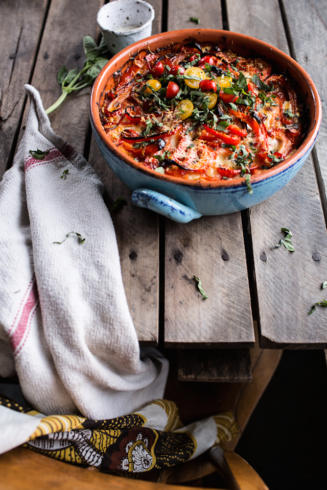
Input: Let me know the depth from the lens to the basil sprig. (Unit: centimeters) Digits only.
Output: 62.4
